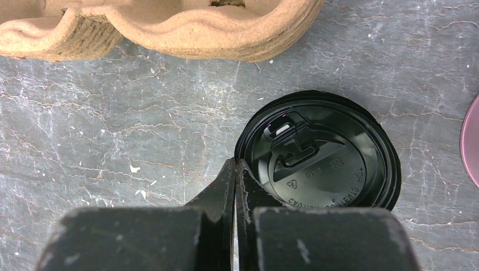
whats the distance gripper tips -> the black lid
I'd put it at 4.8 centimeters.
